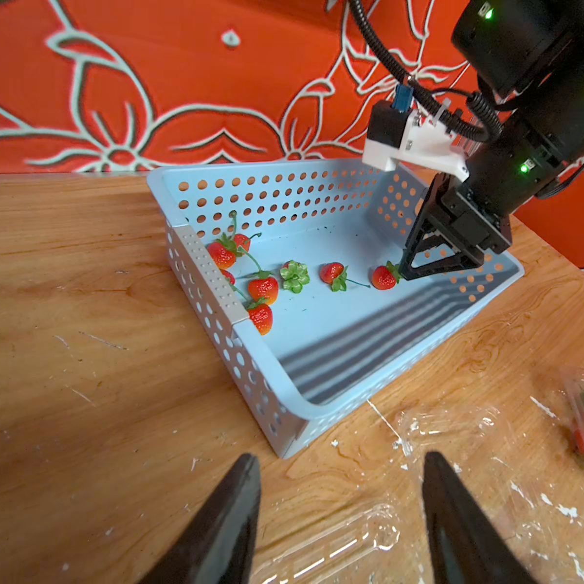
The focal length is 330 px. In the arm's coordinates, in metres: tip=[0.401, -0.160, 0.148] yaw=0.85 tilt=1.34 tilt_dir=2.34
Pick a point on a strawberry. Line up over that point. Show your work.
Strawberry: pixel (386, 276)
Going straight down, the gripper lands at: (267, 568)
Offset right in the picture ≈ 0.089 m
Offset up in the picture ≈ 0.239 m
Picture right, in the arm's axes = (cos(yaw), sin(yaw)) = (cos(0.85), sin(0.85)) = (0.660, 0.751)
Picture up, in the arm's axes = (-sin(yaw), cos(yaw)) = (-0.751, 0.660)
Move = offset right × picture right + offset up × picture up = 0.089 × (0.660, 0.751) + 0.239 × (-0.751, 0.660) = (-0.121, 0.225) m
New position = tip + move = (0.401, -0.160) + (-0.121, 0.225) = (0.280, 0.065) m
Distance to move = √((-0.121)² + 0.225²) = 0.255 m
Lined up already (within 0.02 m)? 0.255 ≥ 0.02, so no
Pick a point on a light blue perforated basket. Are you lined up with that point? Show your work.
Light blue perforated basket: pixel (327, 211)
Going straight down, the gripper lands at: (267, 568)
Offset right in the picture ≈ 0.015 m
Offset up in the picture ≈ 0.307 m
Picture right, in the arm's axes = (cos(yaw), sin(yaw)) = (cos(0.85), sin(0.85)) = (0.660, 0.751)
Picture up, in the arm's axes = (-sin(yaw), cos(yaw)) = (-0.751, 0.660)
Move = offset right × picture right + offset up × picture up = 0.015 × (0.660, 0.751) + 0.307 × (-0.751, 0.660) = (-0.221, 0.214) m
New position = tip + move = (0.401, -0.160) + (-0.221, 0.214) = (0.180, 0.054) m
Distance to move = √((-0.221)² + 0.214²) = 0.308 m
Lined up (within 0.02 m)? 0.308 ≥ 0.02, so no
